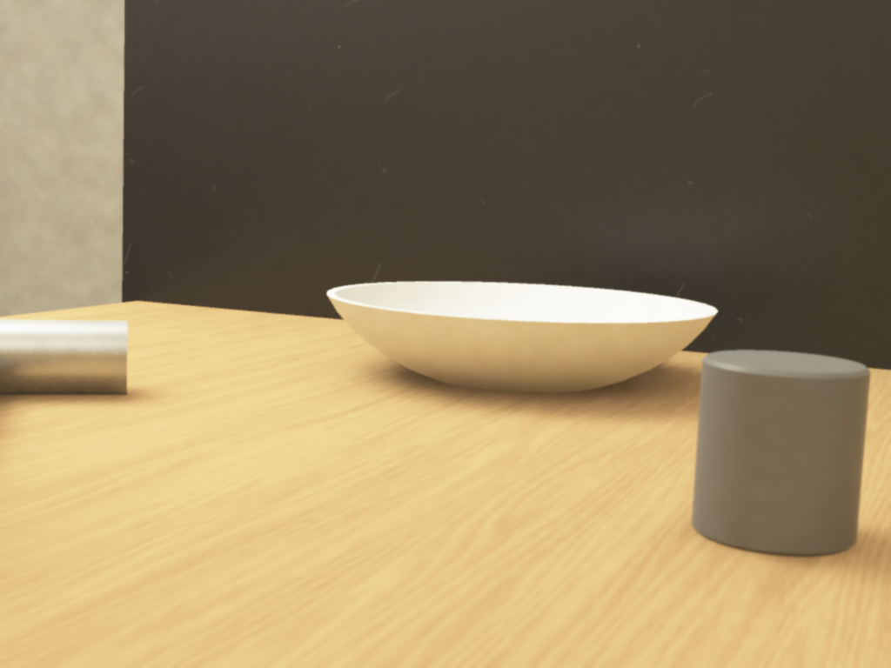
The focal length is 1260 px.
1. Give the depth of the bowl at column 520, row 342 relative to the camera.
0.459 metres
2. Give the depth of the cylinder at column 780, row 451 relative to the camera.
0.286 metres
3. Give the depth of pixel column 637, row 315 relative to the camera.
0.579 metres
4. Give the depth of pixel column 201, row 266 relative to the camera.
0.758 metres
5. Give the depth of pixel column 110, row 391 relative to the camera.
0.454 metres
